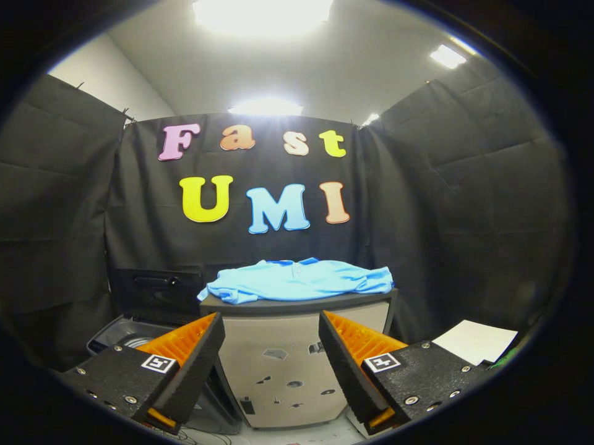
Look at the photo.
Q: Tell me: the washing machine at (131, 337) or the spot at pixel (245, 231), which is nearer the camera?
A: The washing machine at (131, 337)
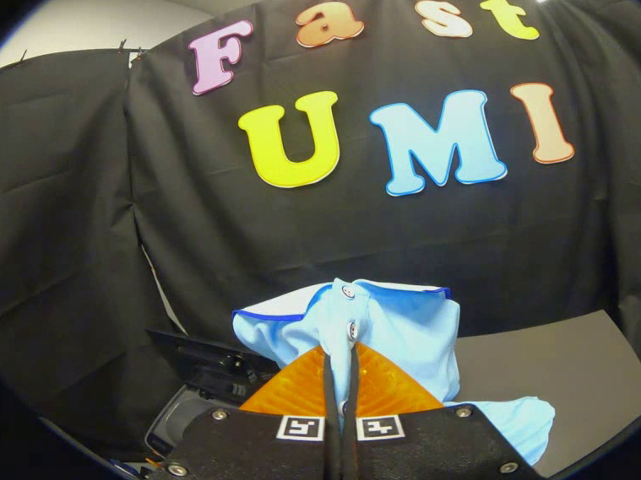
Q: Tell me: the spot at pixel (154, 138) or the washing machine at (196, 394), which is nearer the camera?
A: The washing machine at (196, 394)
